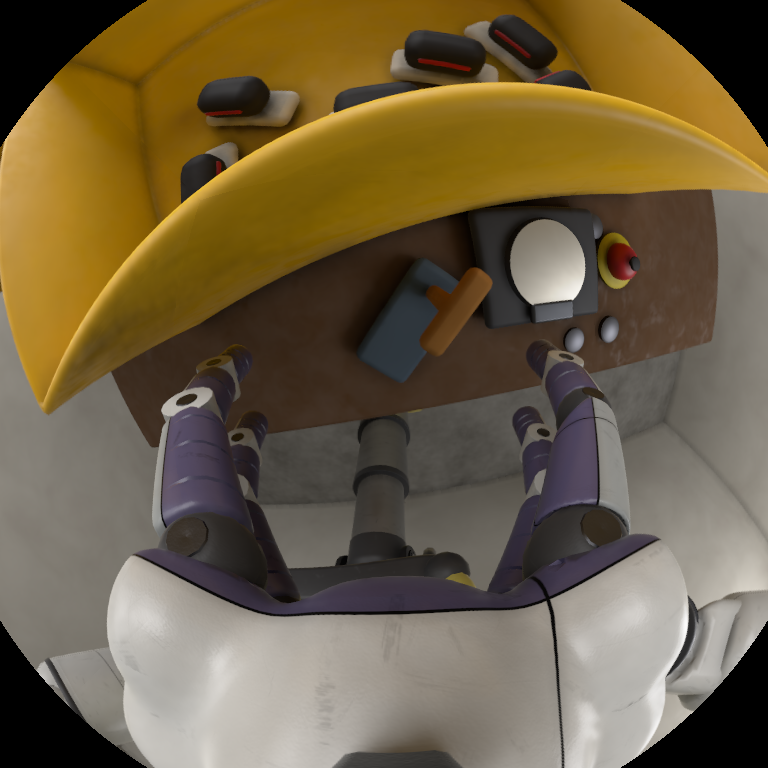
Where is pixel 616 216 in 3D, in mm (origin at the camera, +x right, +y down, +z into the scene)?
(418, -301, 293)

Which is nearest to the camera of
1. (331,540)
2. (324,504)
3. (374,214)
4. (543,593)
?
(543,593)

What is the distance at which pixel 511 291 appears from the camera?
347 millimetres

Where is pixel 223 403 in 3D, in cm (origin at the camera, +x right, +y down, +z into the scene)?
(-8.2, 1.0, 12.2)

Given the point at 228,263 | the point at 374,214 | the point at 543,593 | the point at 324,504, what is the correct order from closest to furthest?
the point at 543,593, the point at 228,263, the point at 374,214, the point at 324,504

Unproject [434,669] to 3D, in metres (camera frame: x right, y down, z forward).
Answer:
(0.006, 0.034, 0.019)

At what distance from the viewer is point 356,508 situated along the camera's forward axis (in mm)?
508

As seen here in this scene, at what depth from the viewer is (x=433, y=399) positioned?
1.528 feet

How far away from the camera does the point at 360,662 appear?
0.067ft

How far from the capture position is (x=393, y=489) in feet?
1.738

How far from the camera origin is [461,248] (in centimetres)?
35.4

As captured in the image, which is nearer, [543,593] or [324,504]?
[543,593]

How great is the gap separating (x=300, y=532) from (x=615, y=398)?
228.1 centimetres

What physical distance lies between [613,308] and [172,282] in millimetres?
612

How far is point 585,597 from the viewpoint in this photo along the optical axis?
2.7 cm

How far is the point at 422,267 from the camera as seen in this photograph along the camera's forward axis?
34.0 centimetres

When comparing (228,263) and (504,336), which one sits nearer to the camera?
(228,263)

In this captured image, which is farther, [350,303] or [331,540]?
[331,540]

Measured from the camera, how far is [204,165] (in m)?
0.214

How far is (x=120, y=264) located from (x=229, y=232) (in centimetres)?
36.8

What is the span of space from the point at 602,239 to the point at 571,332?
18.2 cm

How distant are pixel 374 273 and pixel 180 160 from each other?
426 millimetres

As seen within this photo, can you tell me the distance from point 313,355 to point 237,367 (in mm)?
276
